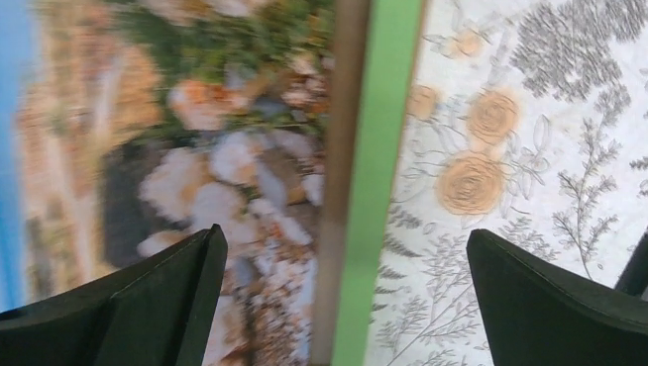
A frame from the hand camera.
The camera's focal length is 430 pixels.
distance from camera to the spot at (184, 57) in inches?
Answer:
9.0 inches from the camera.
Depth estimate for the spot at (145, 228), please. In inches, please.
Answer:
It's roughly 10.6 inches from the lens.
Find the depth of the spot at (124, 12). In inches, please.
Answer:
Estimated at 8.8 inches.
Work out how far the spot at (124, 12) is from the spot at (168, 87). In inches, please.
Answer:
Estimated: 1.7 inches.
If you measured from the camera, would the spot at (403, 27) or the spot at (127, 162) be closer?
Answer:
Pretty sure it's the spot at (403, 27).
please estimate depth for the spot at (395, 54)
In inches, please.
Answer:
8.5 inches.
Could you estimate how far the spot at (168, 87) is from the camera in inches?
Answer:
Close to 9.3 inches.
